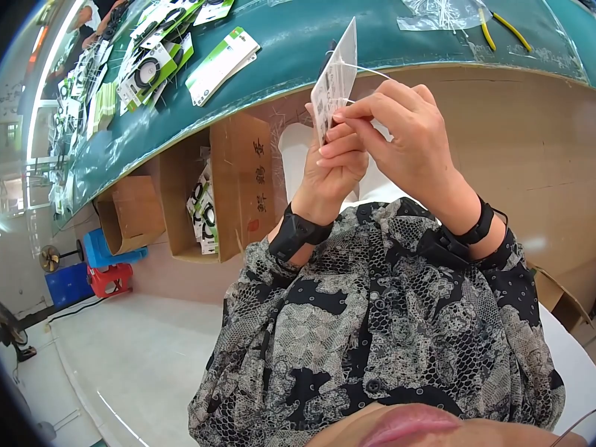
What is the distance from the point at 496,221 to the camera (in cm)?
21.3

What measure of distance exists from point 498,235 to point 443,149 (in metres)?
0.16

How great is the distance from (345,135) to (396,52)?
0.23 m

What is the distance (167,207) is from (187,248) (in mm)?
212

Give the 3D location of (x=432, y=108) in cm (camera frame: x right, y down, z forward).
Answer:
(11.2, -9.9, 15.3)

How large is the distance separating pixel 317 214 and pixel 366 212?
0.14 metres

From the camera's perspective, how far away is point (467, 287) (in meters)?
0.19

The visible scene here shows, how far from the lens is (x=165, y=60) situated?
38.4 centimetres

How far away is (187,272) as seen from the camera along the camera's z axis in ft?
5.46

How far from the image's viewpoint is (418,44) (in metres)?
0.25

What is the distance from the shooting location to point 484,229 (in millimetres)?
191

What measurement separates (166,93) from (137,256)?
1653 mm

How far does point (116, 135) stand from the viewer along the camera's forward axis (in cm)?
58.2

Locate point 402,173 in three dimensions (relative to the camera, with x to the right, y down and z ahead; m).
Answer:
(0.088, -0.043, 0.177)

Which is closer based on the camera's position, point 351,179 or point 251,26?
point 351,179

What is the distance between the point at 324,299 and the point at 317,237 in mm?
91

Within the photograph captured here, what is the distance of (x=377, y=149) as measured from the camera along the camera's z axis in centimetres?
18.6

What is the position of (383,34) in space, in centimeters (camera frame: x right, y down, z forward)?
(13.3, -31.8, 26.6)

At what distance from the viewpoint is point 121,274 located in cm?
195.2
